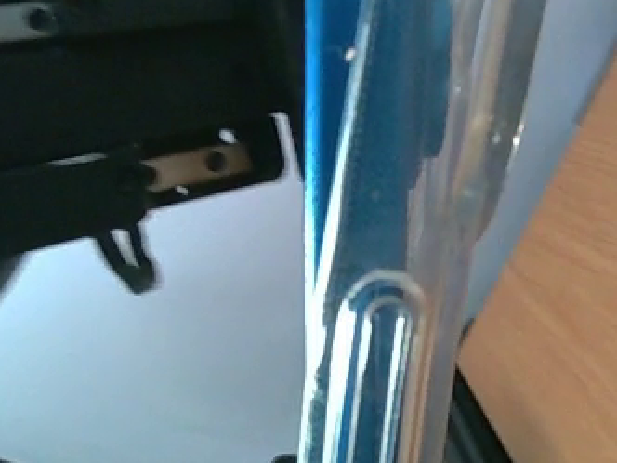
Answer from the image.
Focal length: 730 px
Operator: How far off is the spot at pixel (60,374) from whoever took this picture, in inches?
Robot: 28.1 inches
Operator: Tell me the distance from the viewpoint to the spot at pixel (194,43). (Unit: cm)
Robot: 19.7 centimetres
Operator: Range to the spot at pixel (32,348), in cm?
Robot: 70.3 centimetres
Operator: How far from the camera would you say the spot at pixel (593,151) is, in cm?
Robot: 54.9 centimetres
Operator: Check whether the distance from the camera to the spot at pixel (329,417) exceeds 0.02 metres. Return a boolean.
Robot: True
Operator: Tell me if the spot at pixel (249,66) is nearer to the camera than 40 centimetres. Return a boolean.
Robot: True
